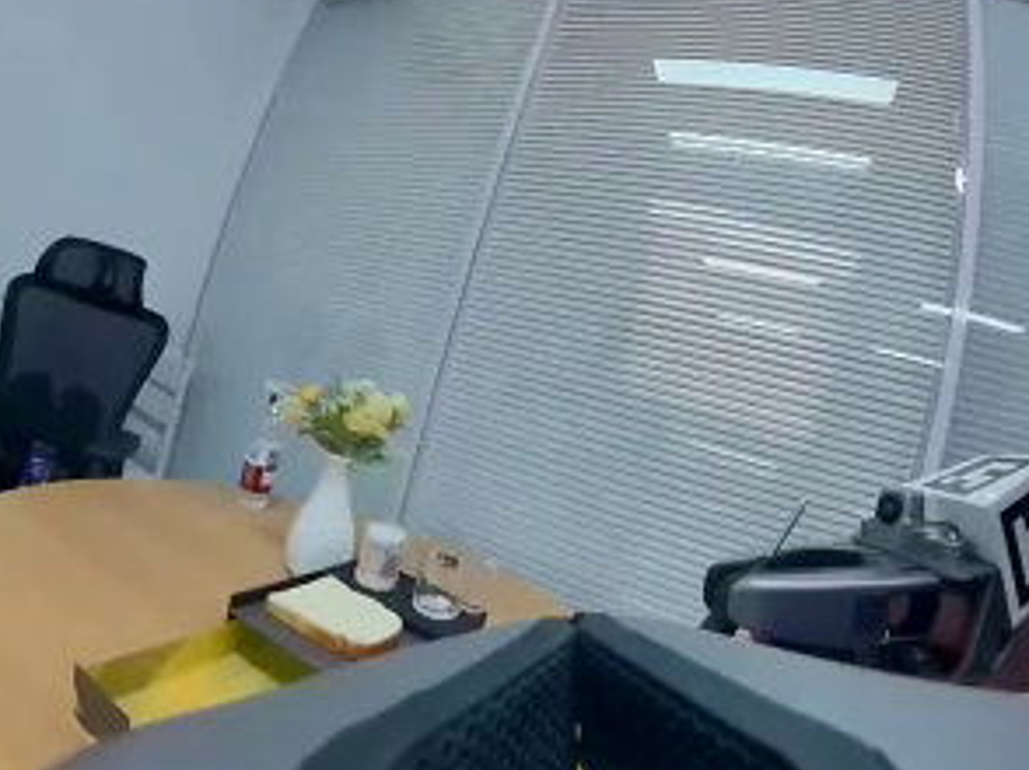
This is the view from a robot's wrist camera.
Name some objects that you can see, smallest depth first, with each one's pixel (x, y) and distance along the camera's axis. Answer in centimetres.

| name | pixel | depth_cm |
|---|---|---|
| yellow box | [229, 663] | 46.5 |
| bread slice | [330, 614] | 52.0 |
| white cup | [379, 561] | 63.3 |
| white vase | [320, 537] | 73.2 |
| yellow flower bouquet | [351, 421] | 77.2 |
| red and white bottle | [260, 467] | 93.4 |

